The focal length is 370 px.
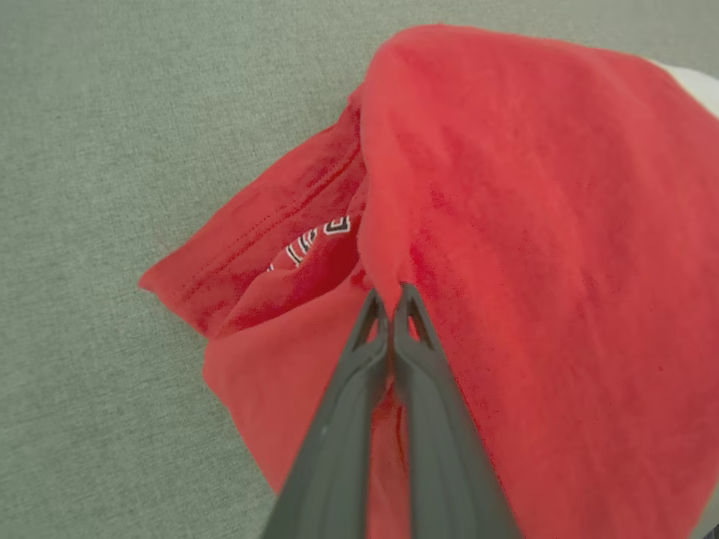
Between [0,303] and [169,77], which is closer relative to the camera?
[0,303]

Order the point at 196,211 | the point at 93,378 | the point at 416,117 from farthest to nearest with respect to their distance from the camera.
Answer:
the point at 196,211, the point at 93,378, the point at 416,117

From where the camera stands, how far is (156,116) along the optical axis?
19.8 centimetres

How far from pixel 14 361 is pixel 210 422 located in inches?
3.36

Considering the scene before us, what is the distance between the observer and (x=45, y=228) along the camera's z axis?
0.173 meters

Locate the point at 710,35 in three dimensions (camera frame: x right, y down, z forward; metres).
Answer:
(0.347, -0.234, 0.327)

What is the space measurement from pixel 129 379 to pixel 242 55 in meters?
0.184

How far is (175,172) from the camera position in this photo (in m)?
0.190

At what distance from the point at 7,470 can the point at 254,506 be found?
0.101 m

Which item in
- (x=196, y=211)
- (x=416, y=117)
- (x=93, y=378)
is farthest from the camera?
(x=196, y=211)

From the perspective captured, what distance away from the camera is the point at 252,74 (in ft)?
0.706

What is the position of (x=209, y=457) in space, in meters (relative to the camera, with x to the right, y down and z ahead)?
(-0.066, 0.084, 0.162)

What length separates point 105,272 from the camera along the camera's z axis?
0.172m

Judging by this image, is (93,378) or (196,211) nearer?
(93,378)

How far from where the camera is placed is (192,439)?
162mm

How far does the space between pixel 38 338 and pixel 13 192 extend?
0.071 meters

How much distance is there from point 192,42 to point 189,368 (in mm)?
182

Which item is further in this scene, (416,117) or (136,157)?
(136,157)

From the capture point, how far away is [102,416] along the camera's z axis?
15.8 centimetres

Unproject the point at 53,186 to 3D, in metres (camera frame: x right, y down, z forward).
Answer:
(-0.143, -0.039, 0.179)

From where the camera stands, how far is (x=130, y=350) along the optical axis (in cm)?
16.5

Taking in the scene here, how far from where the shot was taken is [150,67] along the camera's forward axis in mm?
207

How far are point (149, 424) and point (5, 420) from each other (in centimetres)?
5.7
